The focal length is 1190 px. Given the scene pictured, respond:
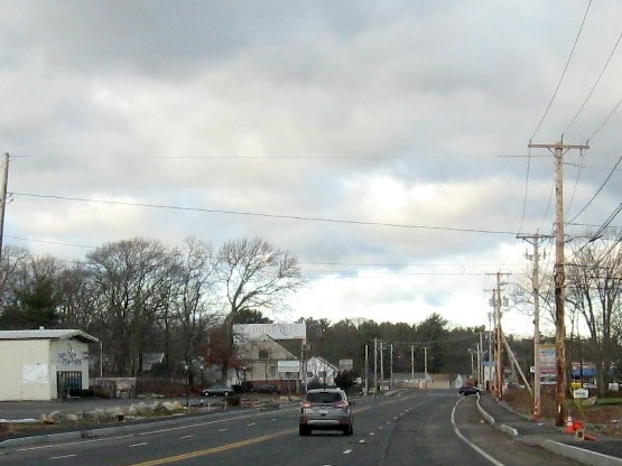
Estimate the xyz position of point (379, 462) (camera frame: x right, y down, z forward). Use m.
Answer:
(1.55, 5.28, 27.65)

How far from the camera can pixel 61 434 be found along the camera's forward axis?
1677 inches

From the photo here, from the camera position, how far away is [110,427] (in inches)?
2001

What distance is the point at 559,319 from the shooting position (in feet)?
157

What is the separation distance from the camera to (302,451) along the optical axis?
31448mm

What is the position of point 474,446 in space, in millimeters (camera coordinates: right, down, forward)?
(4853, 6389, 36153)

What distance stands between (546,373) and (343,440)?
1082 inches

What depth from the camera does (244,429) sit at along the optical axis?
159ft

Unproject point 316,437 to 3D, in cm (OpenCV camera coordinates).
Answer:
(16, 708, 4134)

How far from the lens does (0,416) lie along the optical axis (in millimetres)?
60275

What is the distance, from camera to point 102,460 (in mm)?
26718

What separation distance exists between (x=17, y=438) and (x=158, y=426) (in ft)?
52.5

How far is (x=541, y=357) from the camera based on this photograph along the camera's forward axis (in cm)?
6718

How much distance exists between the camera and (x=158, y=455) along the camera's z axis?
29435 mm
